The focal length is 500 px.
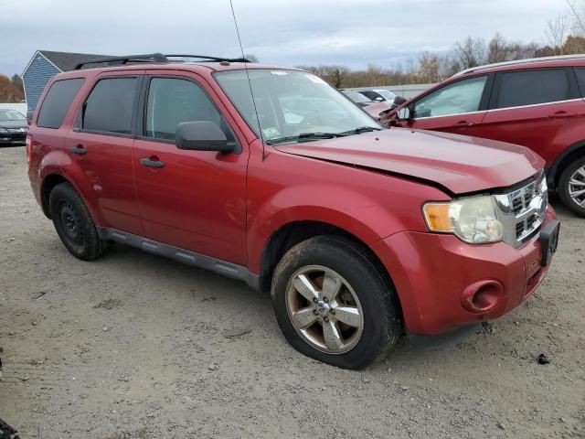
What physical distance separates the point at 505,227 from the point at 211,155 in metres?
1.88

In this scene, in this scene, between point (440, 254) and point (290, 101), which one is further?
point (290, 101)

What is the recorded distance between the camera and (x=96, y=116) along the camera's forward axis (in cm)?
446

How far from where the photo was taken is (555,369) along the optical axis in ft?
9.66

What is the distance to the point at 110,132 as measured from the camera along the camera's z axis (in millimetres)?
4246

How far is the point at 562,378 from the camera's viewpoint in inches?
112

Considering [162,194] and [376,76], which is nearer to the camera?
[162,194]

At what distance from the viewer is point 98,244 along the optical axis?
486cm

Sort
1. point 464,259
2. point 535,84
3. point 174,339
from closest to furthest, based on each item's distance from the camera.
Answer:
point 464,259 → point 174,339 → point 535,84

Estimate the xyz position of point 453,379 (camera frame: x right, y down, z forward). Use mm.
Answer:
(934, 923, 2922)

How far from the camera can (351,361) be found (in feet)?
9.71

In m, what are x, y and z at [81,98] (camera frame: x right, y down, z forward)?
(-1.94, -1.11, 4.64)

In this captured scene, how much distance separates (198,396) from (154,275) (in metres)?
2.04

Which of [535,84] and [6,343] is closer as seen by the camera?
[6,343]

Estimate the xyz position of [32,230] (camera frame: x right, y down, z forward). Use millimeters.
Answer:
(-3310, 134, 6426)

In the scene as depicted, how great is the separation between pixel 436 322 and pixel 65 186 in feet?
12.5

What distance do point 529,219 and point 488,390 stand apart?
98 cm

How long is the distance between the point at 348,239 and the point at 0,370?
1994 millimetres

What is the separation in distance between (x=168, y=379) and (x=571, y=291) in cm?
306

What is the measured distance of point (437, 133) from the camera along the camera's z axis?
3.83 m

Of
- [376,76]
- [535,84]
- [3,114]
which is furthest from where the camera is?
[376,76]

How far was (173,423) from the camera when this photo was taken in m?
2.62

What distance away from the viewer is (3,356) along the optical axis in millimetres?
3369
